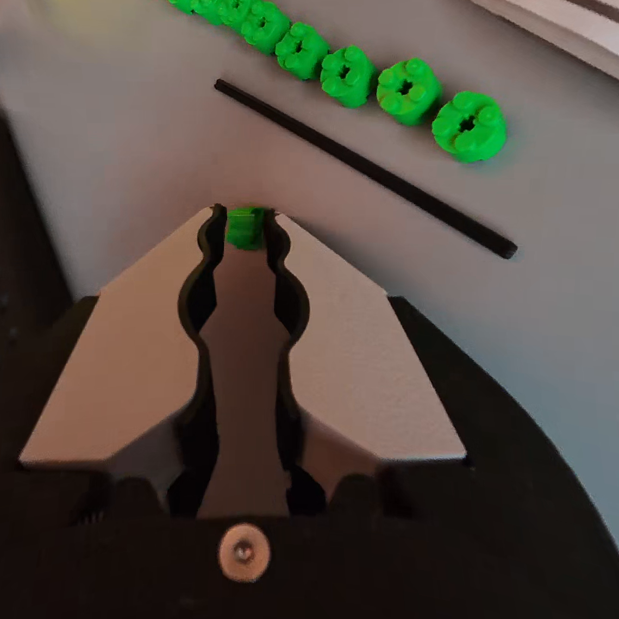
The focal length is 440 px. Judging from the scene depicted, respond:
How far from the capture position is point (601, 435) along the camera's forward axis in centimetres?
11.0

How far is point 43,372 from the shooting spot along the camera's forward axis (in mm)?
74

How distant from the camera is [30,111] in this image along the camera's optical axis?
25.4 cm

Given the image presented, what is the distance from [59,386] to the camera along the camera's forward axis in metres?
0.07

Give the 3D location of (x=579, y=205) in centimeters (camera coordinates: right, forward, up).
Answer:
(6.2, 11.0, 2.6)

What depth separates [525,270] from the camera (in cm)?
11.6

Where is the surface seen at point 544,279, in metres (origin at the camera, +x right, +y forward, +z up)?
(0.055, 0.114, 0.009)

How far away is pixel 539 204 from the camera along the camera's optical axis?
0.11 m

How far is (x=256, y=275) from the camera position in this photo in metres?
0.16

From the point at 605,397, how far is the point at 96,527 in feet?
0.35

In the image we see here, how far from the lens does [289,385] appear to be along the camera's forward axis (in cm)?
7.8

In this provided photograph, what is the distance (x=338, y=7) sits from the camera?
0.14 meters

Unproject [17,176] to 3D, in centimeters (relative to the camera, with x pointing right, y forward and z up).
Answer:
(-18.6, 24.5, 8.4)
